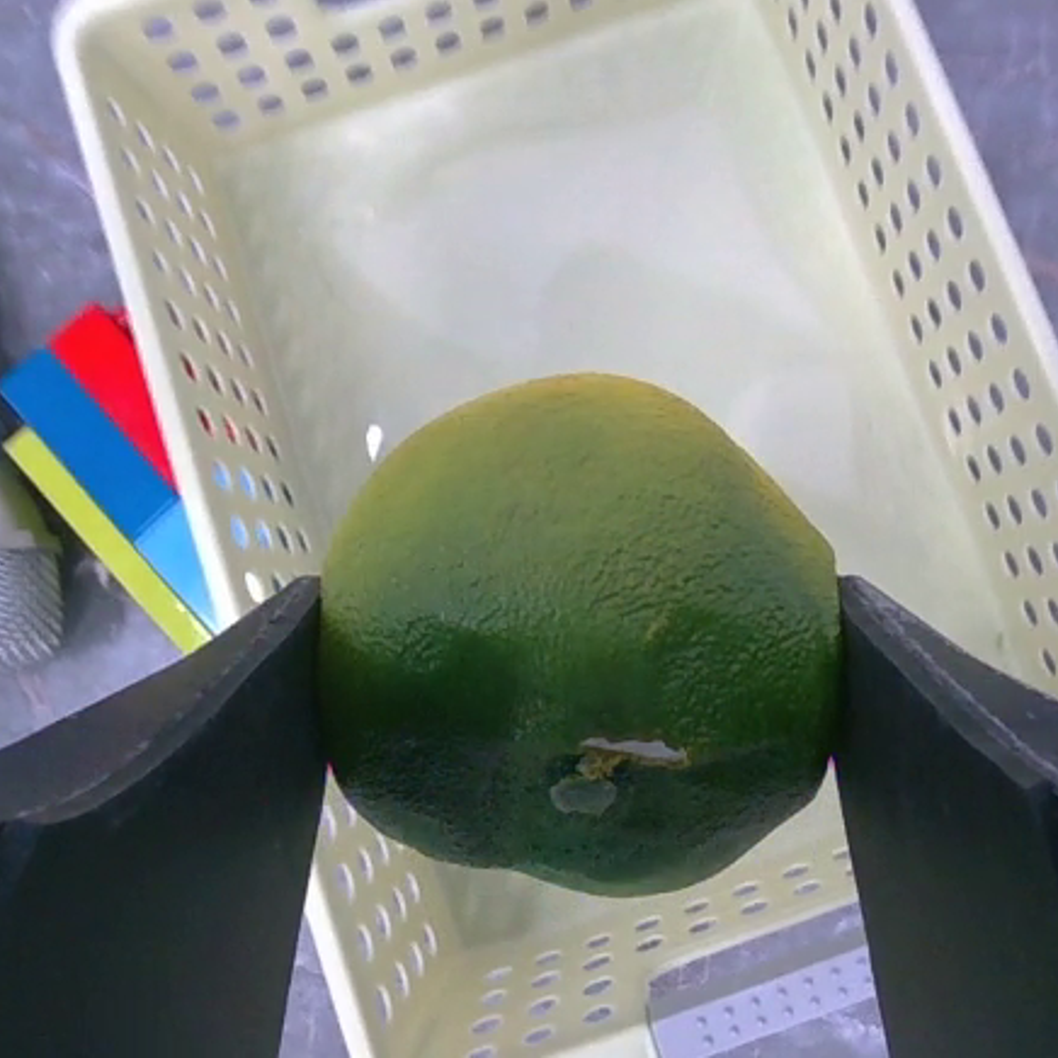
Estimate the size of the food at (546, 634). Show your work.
Actual size ~ 6.1 cm
Edges: (321, 634), (838, 634)
Size in pixels = 838 - 321 = 517 px
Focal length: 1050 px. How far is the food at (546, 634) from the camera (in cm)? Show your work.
Depth = focal length * actual size / size in pixels = 1050 * 6.1 / 517 = 12.4 cm
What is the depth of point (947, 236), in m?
0.280
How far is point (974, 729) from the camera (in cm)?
9.0
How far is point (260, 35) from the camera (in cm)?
29.3
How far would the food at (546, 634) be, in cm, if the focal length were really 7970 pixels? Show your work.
Depth = focal length * actual size / size in pixels = 7970 * 6.1 / 517 = 94.0 cm
